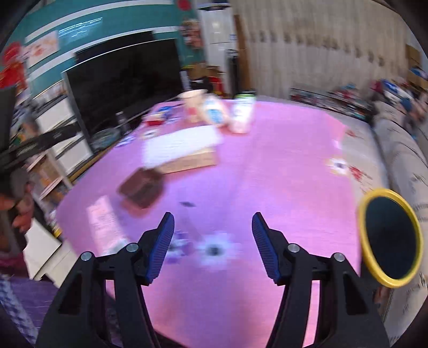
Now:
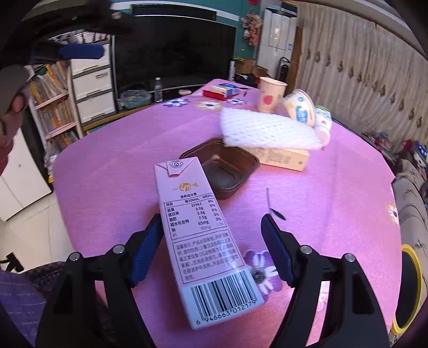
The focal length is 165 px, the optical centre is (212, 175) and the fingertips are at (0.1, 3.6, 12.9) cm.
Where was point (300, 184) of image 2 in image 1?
[211, 175]
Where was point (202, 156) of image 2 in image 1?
[134, 183]
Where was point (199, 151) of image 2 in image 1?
[129, 181]
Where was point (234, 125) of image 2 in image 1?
[150, 153]
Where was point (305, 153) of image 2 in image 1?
[206, 151]
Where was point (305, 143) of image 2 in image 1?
[204, 144]
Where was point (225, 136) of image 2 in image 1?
[145, 163]
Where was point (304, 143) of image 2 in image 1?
[203, 144]
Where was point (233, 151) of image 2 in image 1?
[152, 171]
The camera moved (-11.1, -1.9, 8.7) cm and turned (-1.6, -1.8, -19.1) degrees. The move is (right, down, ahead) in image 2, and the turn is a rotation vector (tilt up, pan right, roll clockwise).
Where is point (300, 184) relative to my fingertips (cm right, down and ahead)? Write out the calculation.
In image 1: (211, 175)
Lens distortion: too large to triangulate
Depth ≈ 20.0 cm
Right of the camera ≈ 11.8 cm
Down from the camera ≈ 1.2 cm
From the fingertips = (right, down, depth) - fingertips = (11.8, 1.2, 20.0) - (0.1, 3.6, 12.9) = (11.7, -2.4, 7.1) cm
Between the fingers? no
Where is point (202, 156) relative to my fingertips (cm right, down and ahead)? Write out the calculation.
In image 1: (134, 183)
Lens distortion: too large to triangulate
Depth ≈ 19.6 cm
Right of the camera = (x - centre x) * depth / focal length = (202 - 212) * 19.6 / 165 = -1.2 cm
Down from the camera = (y - centre y) * depth / focal length = (156 - 175) * 19.6 / 165 = -2.3 cm
From the fingertips = (right, down, depth) - fingertips = (-1.2, -2.3, 19.6) - (0.1, 3.6, 12.9) = (-1.3, -5.9, 6.7) cm
Between the fingers? no
